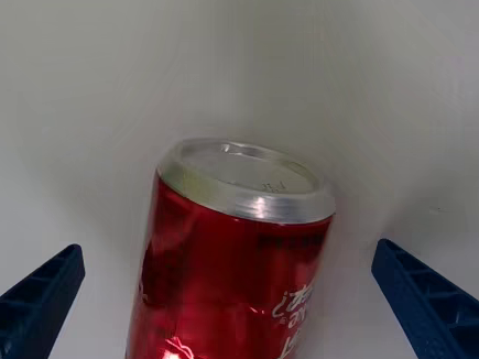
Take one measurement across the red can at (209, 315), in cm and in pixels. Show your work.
Physical size ~ 4.8 cm
Edges: (134, 302), (299, 331)
Apparent size = sqrt((299 - 134)**2 + (331 - 302)**2) = 168 px
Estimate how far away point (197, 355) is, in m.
0.112
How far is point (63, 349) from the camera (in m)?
0.202
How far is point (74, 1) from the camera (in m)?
0.173
